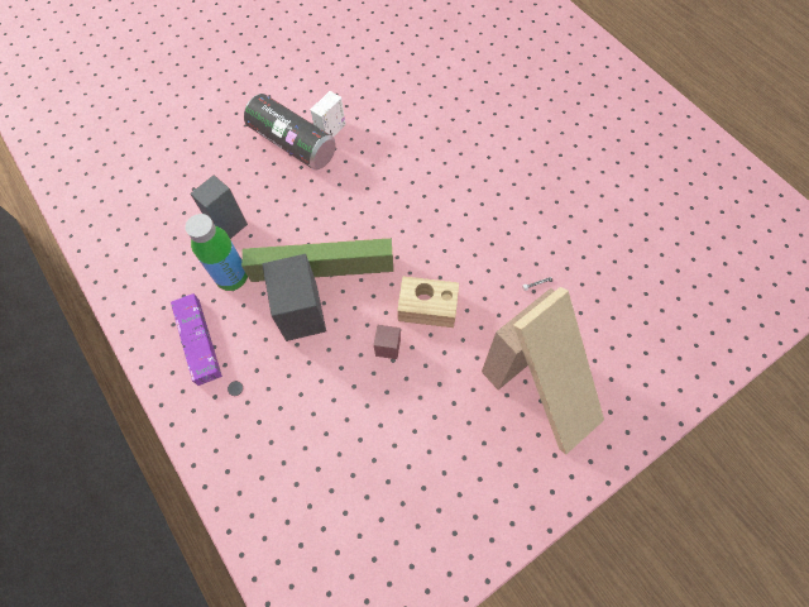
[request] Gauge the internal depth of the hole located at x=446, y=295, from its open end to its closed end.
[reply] Around 11 millimeters
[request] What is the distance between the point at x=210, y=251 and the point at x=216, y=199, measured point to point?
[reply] Around 81 millimeters
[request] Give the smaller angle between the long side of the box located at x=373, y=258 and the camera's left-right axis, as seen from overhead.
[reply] Around 4 degrees
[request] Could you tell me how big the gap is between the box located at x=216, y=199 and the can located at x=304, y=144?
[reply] Around 111 millimeters
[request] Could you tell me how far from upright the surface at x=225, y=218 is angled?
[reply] Around 0 degrees
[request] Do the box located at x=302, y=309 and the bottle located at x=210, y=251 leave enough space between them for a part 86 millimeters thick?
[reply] No
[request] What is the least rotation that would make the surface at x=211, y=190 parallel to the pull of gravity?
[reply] Around 90 degrees
